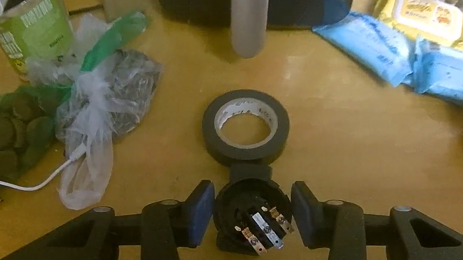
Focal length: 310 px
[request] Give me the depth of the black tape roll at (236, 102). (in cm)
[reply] 26.8
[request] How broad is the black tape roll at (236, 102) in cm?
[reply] 7.1
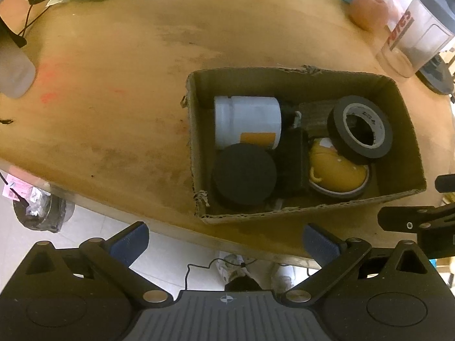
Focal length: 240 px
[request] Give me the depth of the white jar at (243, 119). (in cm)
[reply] 21.4
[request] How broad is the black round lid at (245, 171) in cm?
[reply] 5.7
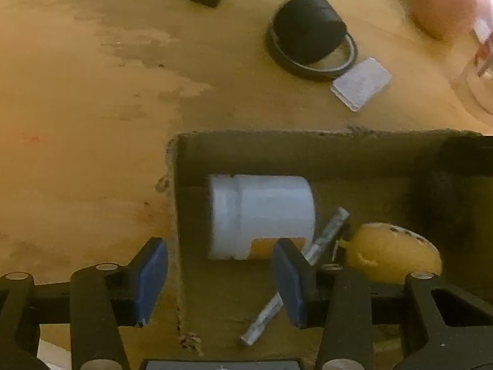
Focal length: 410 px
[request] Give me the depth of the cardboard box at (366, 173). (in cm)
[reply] 29.9
